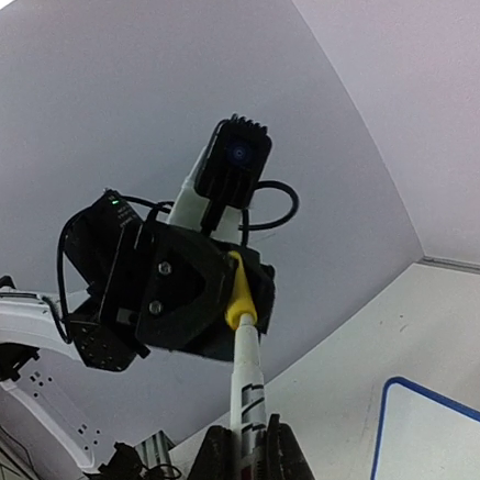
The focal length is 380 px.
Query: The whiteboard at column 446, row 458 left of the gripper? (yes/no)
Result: No.
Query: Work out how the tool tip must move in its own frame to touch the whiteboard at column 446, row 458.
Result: 15.4 cm to the right / 16.5 cm down / 7.9 cm forward.
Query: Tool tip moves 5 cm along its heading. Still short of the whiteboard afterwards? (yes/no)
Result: Yes.
